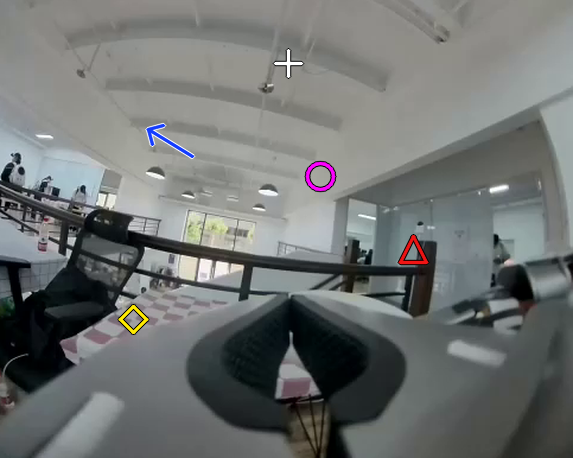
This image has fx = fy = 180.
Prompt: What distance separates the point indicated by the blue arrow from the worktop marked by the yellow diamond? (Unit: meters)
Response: Roughly 5.47 metres.

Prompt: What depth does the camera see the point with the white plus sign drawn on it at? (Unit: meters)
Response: That's 1.93 metres.

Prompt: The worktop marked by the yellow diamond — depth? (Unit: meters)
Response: Around 0.53 metres.

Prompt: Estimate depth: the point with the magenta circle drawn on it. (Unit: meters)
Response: Estimated at 4.37 metres.

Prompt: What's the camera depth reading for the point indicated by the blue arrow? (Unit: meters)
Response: The depth is 3.75 metres.

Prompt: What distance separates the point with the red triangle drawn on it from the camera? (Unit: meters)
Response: It's about 3.65 metres away.

